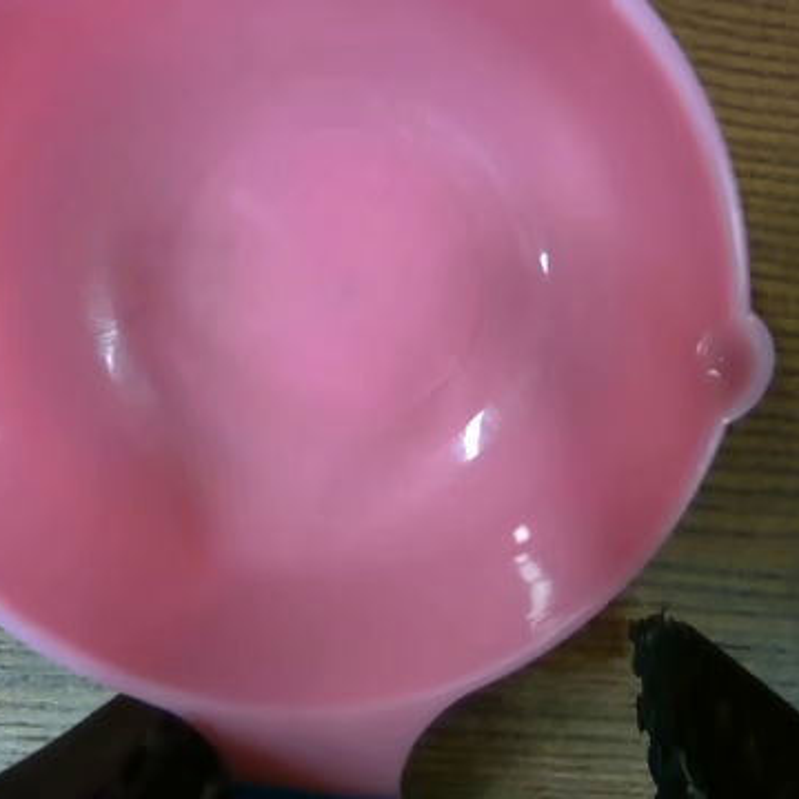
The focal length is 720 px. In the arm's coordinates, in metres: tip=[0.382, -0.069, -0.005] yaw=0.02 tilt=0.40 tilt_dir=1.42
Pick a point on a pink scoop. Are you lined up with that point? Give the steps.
Pink scoop: at (267, 331)
Where the gripper would land: (458, 644)
Offset right in the image ≈ -0.026 m
Offset up in the image ≈ 0.043 m
Image right, in the arm's axes = (cos(yaw), sin(yaw)) = (cos(0.02), sin(0.02)) = (1.000, 0.020)
Image up, in the arm's axes = (-sin(yaw), cos(yaw)) = (-0.020, 1.000)
Move = offset right × image right + offset up × image up = -0.026 × (1.000, 0.020) + 0.043 × (-0.020, 1.000) = (-0.027, 0.042) m
Goal = tip + move = (0.382, -0.069) + (-0.027, 0.042) = (0.355, -0.027) m
Length of the move = √((-0.027)² + 0.042²) = 0.050 m
Lined up (within 0.02 m)? 0.050 ≥ 0.02, so no
